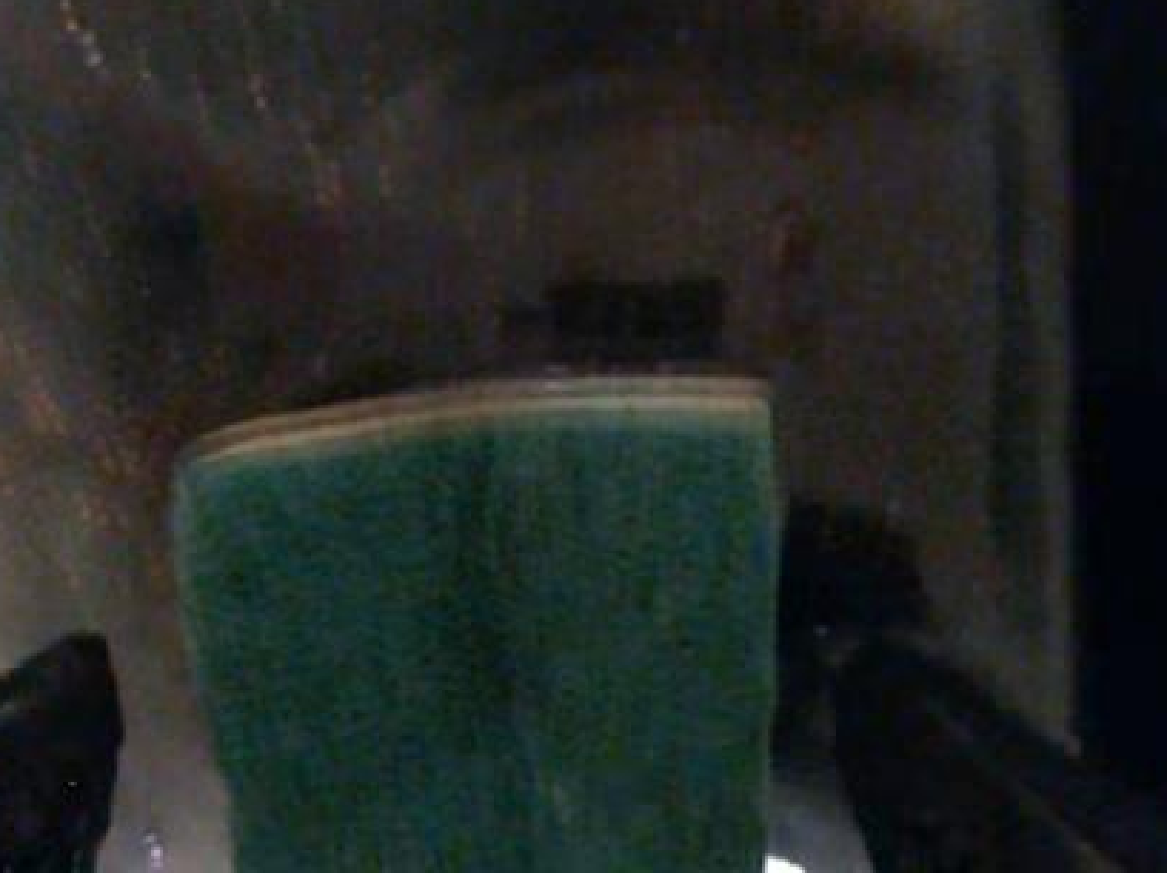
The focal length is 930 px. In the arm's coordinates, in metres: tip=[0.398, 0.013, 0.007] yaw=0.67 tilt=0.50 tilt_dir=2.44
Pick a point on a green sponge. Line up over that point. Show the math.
Green sponge: at (480, 554)
Where the gripper would land: (470, 688)
Error right in the image: about 0.001 m
Error up in the image: about 0.014 m
Image right, in the arm's axes = (cos(yaw), sin(yaw)) = (cos(0.67), sin(0.67)) = (0.784, 0.621)
Image up, in the arm's axes = (-sin(yaw), cos(yaw)) = (-0.621, 0.784)
Move = error right * image right + error up * image up = 0.001 * (0.784, 0.621) + 0.014 * (-0.621, 0.784) = (-0.008, 0.012) m
Goal = tip + move = (0.398, 0.013) + (-0.008, 0.012) = (0.390, 0.025) m
Distance to move = sqrt((-0.008)^2 + 0.012^2) = 0.014 m
Lined up before moving (within 0.02 m)? 0.014 < 0.02, so yes
